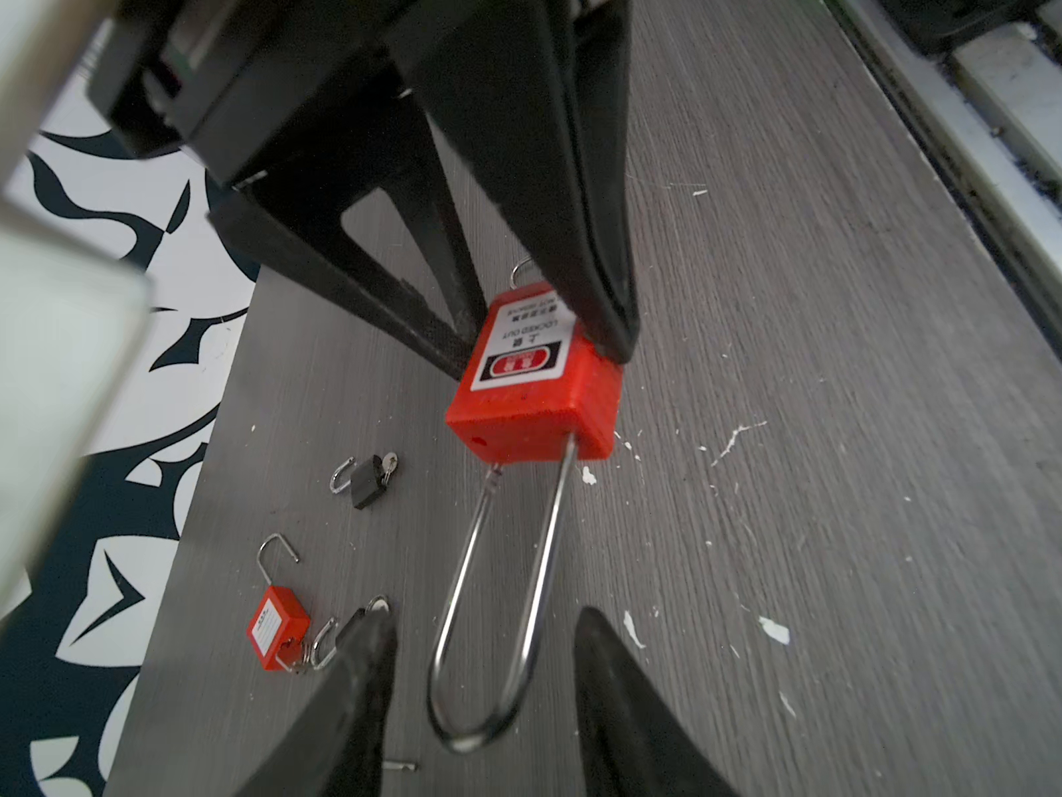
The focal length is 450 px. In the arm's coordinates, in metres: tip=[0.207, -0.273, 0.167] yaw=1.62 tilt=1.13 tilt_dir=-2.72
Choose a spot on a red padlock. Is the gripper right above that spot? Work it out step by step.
Red padlock: pixel (280, 626)
Spot straight below the gripper: (688, 649)
Gap right in the image ≈ -0.284 m
Gap up in the image ≈ 0.019 m
Image right, in the arm's axes = (cos(yaw), sin(yaw)) = (cos(1.62), sin(1.62)) = (-0.049, 0.999)
Image up, in the arm's axes = (-sin(yaw), cos(yaw)) = (-0.999, -0.049)
Move = gap right × image right + gap up × image up = -0.284 × (-0.049, 0.999) + 0.019 × (-0.999, -0.049) = (-0.005, -0.285) m
Goal = tip + move = (0.207, -0.273) + (-0.005, -0.285) = (0.202, -0.558) m
Distance to move = √((-0.005)² + (-0.285)²) = 0.285 m
Lined up (within 0.02 m)? 0.285 ≥ 0.02, so no
